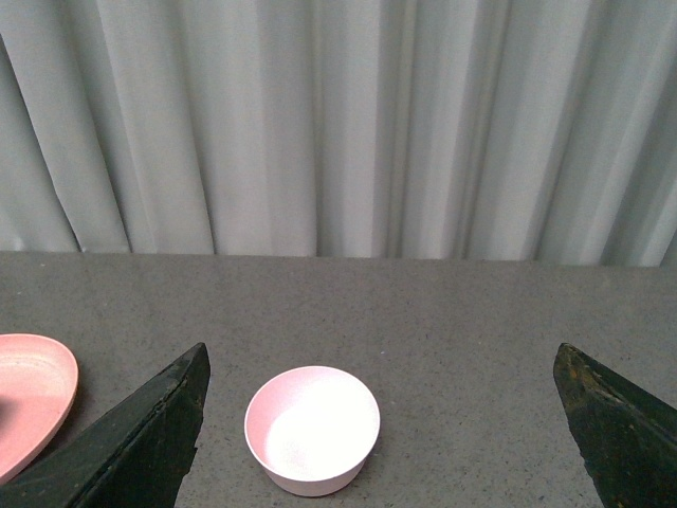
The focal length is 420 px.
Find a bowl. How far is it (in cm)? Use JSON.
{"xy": [312, 429], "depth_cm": 41.7}
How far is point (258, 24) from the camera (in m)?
0.513
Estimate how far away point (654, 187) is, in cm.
64.1
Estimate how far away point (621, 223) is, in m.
0.692
